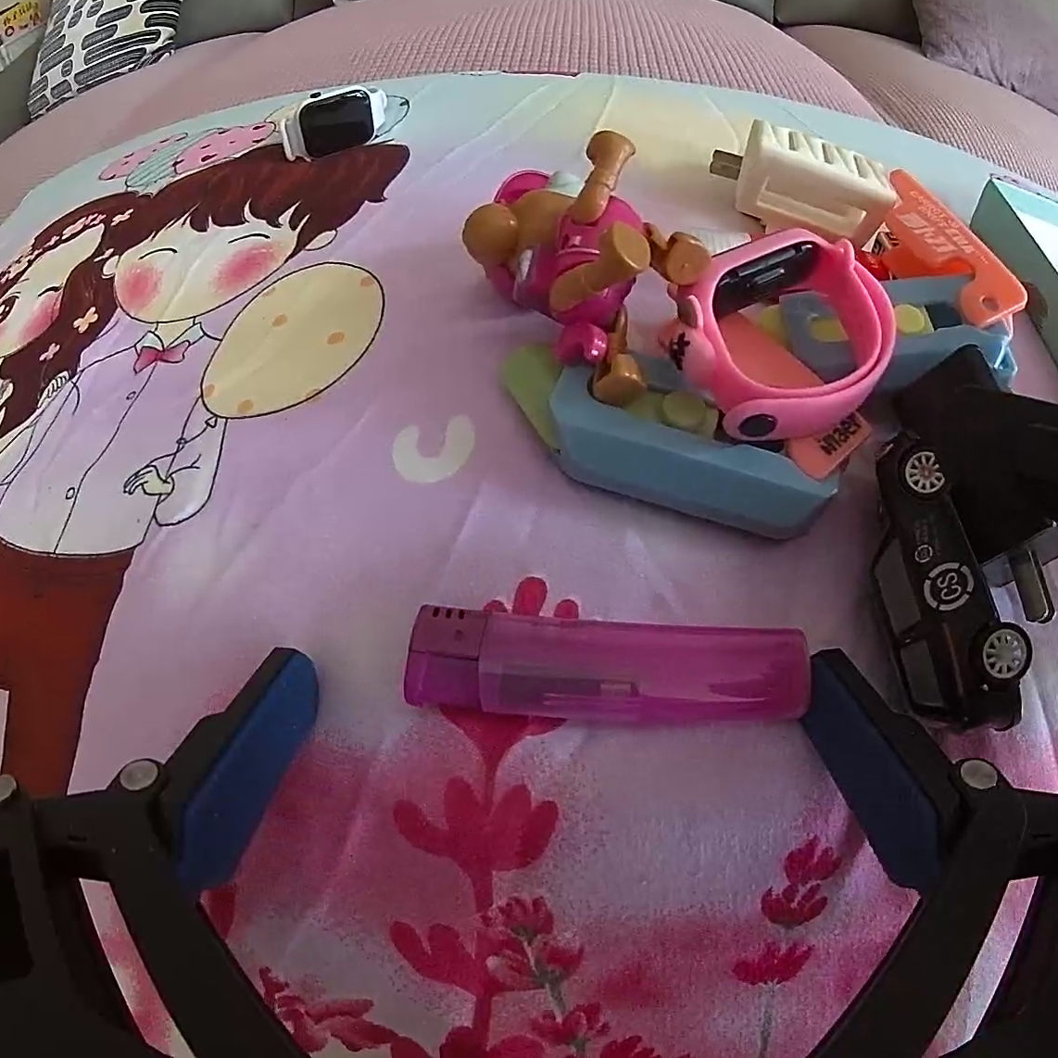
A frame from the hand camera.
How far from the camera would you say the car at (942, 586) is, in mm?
95 millimetres

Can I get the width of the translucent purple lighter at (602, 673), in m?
0.019 metres

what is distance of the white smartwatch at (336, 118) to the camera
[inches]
8.4 inches

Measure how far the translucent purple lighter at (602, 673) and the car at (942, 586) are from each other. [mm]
71 millimetres

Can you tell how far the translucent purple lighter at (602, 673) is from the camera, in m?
0.101 metres

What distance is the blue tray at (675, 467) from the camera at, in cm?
12.0 centimetres

